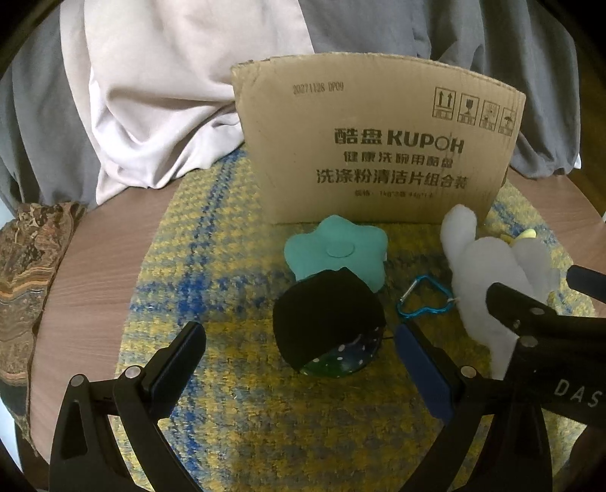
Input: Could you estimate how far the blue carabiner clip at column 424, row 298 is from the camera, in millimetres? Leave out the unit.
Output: 157
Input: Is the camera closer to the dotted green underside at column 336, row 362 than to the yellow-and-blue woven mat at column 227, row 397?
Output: yep
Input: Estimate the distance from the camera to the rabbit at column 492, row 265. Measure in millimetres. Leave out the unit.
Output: 109
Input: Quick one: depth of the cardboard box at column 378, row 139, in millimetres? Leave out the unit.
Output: 145
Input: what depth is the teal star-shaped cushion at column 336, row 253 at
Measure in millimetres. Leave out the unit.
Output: 164
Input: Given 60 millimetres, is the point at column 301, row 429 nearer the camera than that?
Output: nope
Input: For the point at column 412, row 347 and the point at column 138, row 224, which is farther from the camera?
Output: point at column 138, row 224
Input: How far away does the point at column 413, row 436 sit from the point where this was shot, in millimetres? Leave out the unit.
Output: 97
